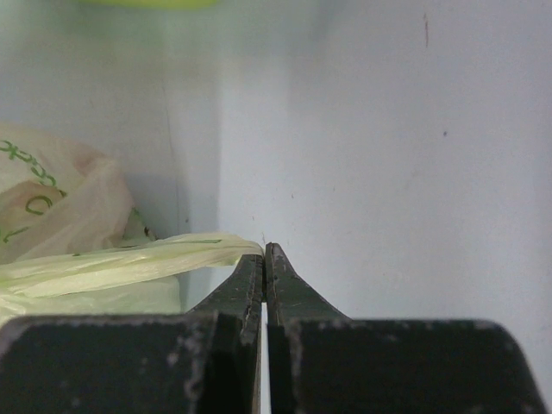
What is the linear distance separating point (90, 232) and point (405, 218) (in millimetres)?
208

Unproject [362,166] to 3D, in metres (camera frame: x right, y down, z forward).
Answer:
(0.063, -0.029, 0.271)

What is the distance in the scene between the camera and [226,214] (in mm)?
283

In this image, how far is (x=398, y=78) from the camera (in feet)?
0.897

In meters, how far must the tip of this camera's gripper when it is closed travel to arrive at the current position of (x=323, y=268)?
0.127

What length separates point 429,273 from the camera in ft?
0.844

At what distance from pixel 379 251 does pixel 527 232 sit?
0.098m

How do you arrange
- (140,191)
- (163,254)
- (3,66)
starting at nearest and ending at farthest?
(163,254) < (140,191) < (3,66)

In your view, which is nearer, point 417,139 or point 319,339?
point 319,339

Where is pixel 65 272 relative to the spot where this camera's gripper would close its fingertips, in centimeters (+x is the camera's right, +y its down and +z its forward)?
(-8.7, 1.0, 0.7)

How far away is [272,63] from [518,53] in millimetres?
176

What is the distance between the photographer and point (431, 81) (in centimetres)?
27.0

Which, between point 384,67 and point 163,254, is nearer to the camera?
point 163,254

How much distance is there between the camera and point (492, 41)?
0.266 metres

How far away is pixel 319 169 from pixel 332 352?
248mm

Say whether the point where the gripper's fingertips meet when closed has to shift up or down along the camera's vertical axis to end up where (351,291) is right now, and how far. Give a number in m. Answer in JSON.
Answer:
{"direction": "down", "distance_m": 0.042}

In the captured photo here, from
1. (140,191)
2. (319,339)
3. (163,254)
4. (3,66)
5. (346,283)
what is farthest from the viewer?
(3,66)

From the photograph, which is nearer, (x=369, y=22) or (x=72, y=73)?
(x=369, y=22)

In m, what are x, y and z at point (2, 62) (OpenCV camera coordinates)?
(-0.248, -0.131, 0.328)

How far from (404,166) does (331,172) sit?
5.2 centimetres

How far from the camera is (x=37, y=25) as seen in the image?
0.326m

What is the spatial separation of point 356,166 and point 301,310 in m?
0.205

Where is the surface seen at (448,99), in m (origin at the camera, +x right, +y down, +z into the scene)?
(0.123, -0.077, 0.267)

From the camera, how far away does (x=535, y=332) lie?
244 millimetres

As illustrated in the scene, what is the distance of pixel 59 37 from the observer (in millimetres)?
321

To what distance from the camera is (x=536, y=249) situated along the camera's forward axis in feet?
0.816

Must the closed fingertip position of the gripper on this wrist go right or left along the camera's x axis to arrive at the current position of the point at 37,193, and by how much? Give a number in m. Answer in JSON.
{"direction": "left", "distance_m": 0.128}
